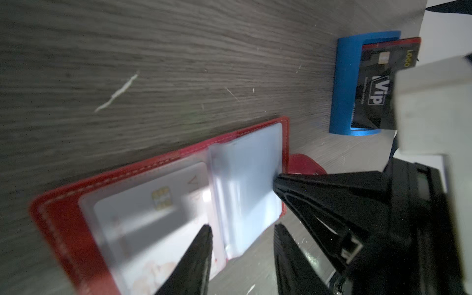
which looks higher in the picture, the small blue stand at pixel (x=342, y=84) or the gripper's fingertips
The small blue stand at pixel (x=342, y=84) is higher in the picture.
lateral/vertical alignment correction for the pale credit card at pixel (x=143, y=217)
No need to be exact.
You'd go 2 in to the left and 1 in up.
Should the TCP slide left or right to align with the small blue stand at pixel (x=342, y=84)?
I'm going with right.
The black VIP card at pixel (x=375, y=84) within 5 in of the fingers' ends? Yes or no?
No.
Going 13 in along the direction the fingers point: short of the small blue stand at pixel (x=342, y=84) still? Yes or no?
No.
